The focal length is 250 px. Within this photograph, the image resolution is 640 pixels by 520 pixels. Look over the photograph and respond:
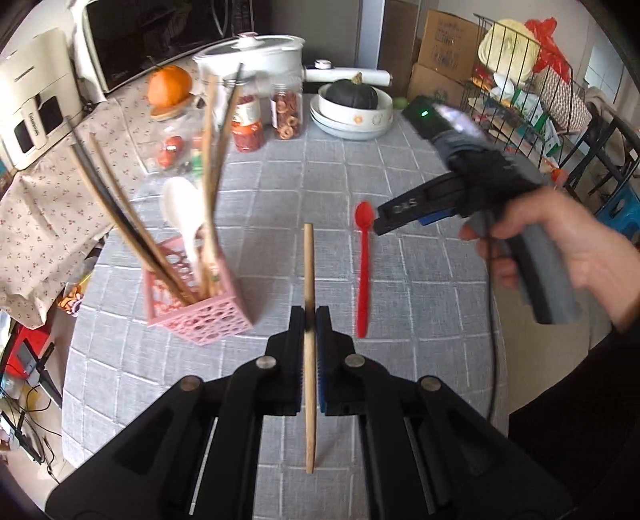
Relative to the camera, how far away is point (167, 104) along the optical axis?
0.294 metres

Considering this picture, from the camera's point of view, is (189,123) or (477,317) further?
(189,123)

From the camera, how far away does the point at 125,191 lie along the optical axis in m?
0.478

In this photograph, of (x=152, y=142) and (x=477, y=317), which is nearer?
(x=477, y=317)

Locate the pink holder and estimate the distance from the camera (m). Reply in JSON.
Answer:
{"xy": [203, 308], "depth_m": 0.168}

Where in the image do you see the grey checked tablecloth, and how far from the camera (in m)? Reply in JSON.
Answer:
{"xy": [420, 280], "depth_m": 0.288}

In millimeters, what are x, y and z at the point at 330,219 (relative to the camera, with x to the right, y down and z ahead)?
(29, -45, 338)

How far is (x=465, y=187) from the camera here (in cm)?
14.5

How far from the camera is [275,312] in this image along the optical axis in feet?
0.875

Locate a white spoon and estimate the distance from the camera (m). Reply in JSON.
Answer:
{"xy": [183, 216], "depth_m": 0.185}

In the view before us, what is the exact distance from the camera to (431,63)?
741mm

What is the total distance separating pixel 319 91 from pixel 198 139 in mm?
262

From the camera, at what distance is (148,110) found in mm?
442

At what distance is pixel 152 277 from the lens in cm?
18.4

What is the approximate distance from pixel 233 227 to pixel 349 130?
27.4 cm

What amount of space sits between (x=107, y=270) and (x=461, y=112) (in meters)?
0.507

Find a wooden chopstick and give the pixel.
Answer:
(308,320)

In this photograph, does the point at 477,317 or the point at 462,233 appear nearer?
the point at 462,233

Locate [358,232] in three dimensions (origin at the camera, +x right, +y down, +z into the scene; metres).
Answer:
(0.067, -0.027, 0.327)

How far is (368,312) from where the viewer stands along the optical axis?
0.268 meters

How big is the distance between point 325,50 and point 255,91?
0.484 metres
